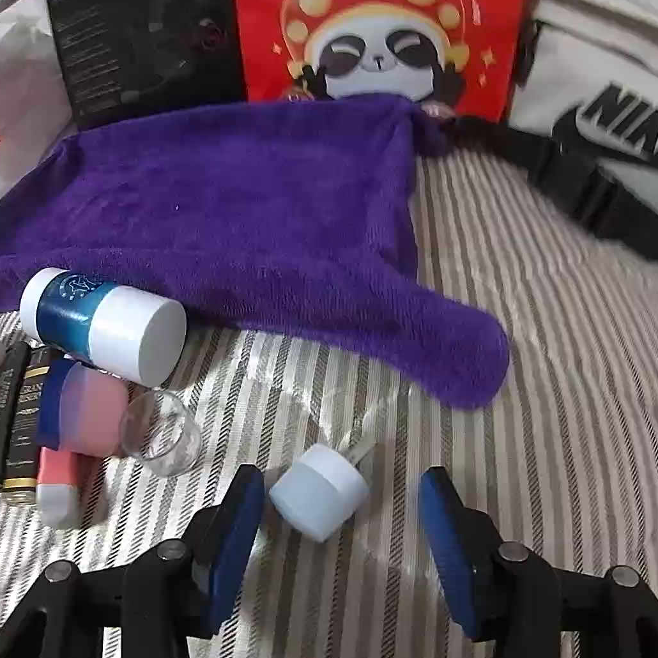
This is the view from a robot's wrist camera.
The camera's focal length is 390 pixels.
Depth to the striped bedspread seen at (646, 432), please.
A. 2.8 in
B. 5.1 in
B. 5.1 in
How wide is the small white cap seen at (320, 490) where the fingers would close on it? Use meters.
0.022 m
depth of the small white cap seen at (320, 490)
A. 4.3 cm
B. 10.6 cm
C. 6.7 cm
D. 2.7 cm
B. 10.6 cm
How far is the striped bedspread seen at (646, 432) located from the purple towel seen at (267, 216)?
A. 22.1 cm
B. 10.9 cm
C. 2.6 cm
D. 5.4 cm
A. 22.1 cm
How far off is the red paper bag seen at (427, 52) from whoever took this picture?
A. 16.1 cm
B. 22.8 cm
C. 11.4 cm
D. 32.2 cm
B. 22.8 cm
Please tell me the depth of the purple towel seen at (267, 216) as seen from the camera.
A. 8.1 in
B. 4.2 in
A. 8.1 in
